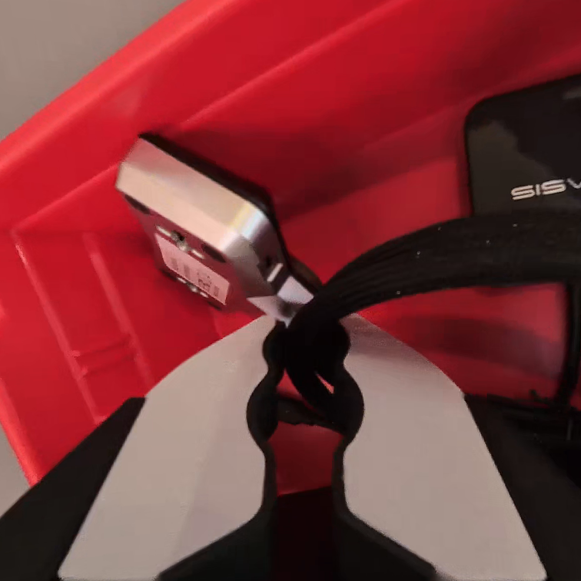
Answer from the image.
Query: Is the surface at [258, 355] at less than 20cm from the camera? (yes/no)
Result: yes
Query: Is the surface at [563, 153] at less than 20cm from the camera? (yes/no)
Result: yes
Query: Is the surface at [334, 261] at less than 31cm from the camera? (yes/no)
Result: yes
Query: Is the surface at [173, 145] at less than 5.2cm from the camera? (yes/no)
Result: no
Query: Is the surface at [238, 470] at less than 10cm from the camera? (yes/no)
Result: yes
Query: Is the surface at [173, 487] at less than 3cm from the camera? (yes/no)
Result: no
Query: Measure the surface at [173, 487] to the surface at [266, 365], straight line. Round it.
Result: 4cm
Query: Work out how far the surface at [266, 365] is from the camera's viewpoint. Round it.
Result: 10cm
